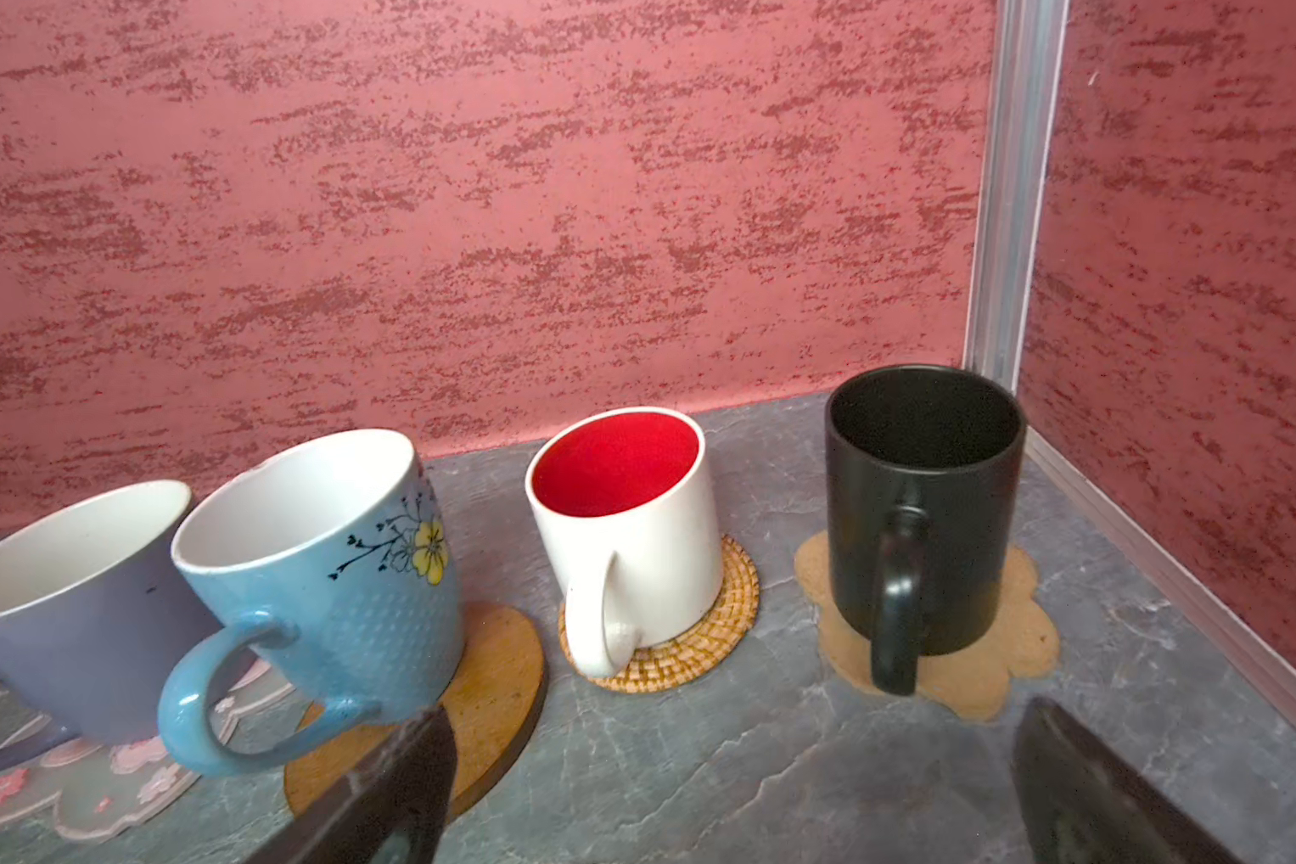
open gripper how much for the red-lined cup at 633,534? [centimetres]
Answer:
7.6 centimetres.
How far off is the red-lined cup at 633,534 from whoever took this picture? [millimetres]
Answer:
238 millimetres.
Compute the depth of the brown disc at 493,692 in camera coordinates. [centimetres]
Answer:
26.4 centimetres.
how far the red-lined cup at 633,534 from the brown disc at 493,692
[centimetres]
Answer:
10.3 centimetres.
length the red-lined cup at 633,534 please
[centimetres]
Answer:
11.2 centimetres.
